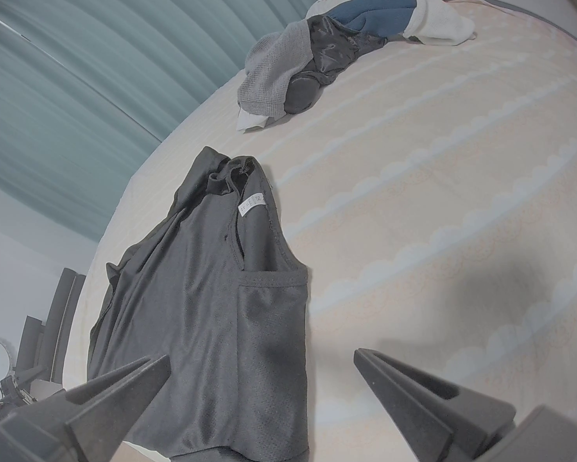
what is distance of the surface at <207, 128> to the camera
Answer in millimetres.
Estimated at 576 millimetres.
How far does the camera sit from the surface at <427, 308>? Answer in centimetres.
Around 11.1 centimetres.
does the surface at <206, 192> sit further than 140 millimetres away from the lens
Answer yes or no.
Yes
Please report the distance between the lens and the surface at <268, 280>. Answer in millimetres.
154 millimetres, roughly.
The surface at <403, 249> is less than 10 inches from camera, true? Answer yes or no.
Yes
